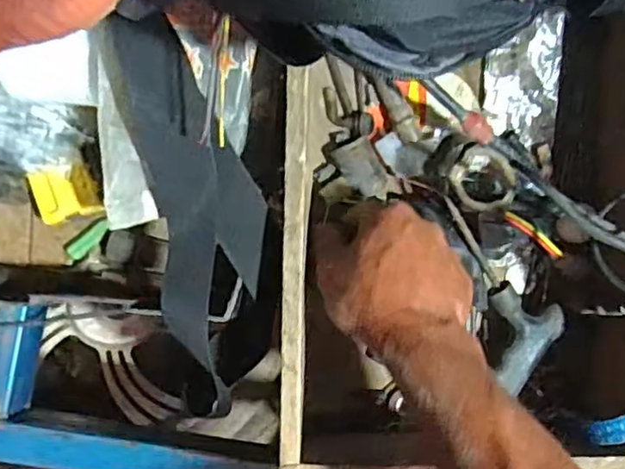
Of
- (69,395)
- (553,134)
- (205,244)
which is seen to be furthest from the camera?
(69,395)

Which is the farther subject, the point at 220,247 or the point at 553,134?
the point at 553,134

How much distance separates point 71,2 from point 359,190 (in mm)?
230

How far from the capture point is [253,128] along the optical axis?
44.1cm

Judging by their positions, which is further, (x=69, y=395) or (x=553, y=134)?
(x=69, y=395)

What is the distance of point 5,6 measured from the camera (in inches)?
10.31

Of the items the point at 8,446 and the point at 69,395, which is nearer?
the point at 8,446

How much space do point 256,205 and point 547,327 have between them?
216mm

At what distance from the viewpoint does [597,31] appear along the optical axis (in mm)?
441

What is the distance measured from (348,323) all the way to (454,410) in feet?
0.29

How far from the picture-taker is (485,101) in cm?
46.1

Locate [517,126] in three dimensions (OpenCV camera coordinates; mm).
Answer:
(153, -80, 461)

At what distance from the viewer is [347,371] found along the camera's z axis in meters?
0.48

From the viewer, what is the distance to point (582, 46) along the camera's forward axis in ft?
1.47

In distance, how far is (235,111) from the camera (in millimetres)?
419

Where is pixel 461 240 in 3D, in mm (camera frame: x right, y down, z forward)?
(104, 4, 430)

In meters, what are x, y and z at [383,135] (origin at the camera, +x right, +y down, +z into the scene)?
(0.054, -0.070, 0.466)

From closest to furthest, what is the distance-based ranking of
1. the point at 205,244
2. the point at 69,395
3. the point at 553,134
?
the point at 205,244, the point at 553,134, the point at 69,395

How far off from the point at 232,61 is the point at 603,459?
1.122ft

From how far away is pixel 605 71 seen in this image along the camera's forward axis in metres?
0.45

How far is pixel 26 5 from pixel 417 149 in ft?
0.86

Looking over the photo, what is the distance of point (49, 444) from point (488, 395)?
345 millimetres

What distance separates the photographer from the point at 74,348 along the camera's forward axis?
2.783ft
